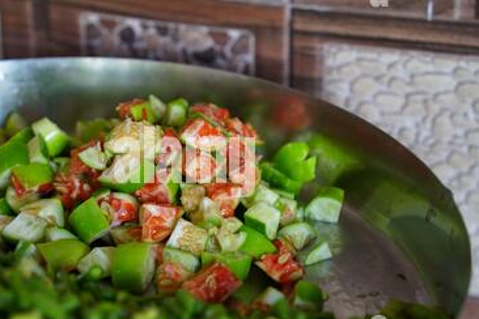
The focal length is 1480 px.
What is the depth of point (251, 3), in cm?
75.5
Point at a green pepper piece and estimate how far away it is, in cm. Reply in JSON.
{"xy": [63, 254], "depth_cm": 63.6}
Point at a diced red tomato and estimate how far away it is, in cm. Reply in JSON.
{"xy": [212, 284], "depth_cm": 61.7}
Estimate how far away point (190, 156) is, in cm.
66.8
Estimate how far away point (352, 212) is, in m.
0.683
